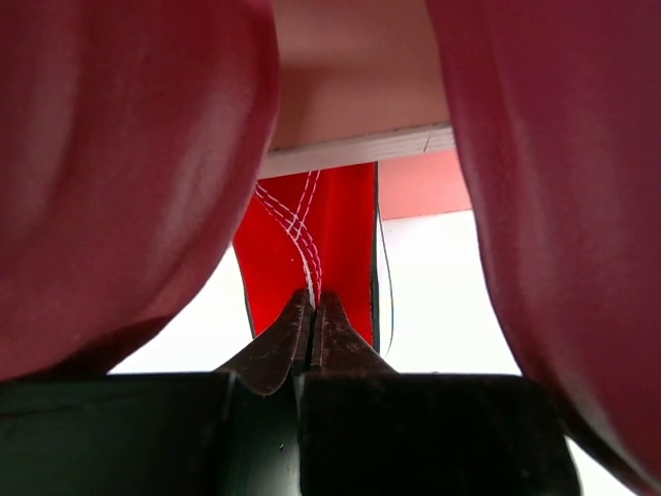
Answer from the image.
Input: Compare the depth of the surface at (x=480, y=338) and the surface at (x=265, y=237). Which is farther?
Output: The surface at (x=480, y=338).
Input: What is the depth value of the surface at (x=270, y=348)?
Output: 3.5 in.
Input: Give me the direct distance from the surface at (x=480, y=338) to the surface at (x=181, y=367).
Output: 7.3 in.
